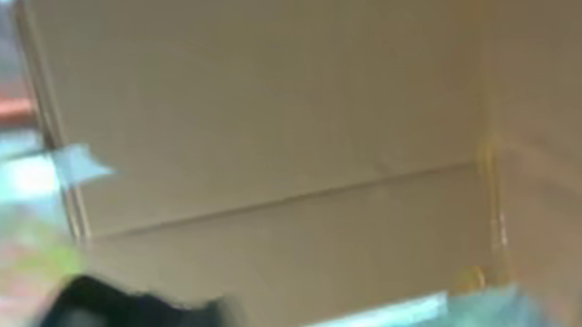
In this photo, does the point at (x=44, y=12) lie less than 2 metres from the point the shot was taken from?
Yes.
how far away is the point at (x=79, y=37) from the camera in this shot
0.848 metres.
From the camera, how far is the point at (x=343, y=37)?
0.860 metres.
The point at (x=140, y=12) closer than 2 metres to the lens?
Yes.
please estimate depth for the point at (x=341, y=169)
0.907 metres.
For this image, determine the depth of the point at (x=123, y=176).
0.897 metres.
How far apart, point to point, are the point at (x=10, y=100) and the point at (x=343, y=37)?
0.442 metres.
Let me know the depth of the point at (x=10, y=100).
0.873 metres.
